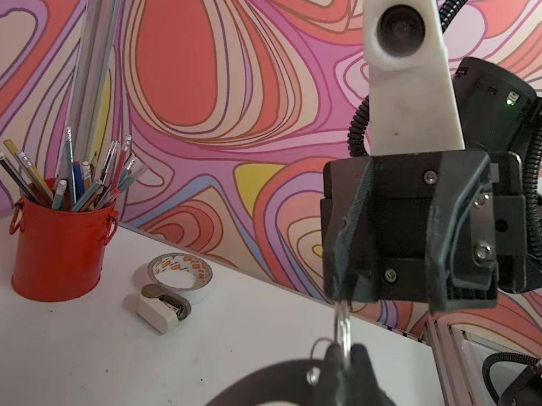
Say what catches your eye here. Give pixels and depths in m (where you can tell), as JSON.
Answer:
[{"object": "keyring", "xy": [344, 331]}, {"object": "tape roll", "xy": [182, 272], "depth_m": 0.618}]

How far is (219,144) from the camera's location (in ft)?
2.278

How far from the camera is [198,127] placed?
0.696 meters

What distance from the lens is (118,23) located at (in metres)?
0.683

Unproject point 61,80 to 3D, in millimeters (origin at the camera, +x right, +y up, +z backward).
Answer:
(-346, 200, -683)

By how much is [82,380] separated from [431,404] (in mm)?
428

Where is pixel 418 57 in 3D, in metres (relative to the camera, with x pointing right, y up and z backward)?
(0.068, 0.063, -0.152)

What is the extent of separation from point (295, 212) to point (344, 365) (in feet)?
1.993

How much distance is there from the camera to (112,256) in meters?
0.624

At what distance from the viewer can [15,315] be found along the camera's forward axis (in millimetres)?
492

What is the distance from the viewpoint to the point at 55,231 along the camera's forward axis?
48.2 centimetres

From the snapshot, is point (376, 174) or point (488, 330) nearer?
point (376, 174)

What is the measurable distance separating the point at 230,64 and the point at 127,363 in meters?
0.441

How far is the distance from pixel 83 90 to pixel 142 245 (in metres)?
0.287

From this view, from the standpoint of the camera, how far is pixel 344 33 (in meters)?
0.573

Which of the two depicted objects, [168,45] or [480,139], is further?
[168,45]

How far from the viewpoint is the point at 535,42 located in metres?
0.492

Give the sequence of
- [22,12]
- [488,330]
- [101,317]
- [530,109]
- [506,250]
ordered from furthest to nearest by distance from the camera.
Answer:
[488,330], [22,12], [101,317], [530,109], [506,250]
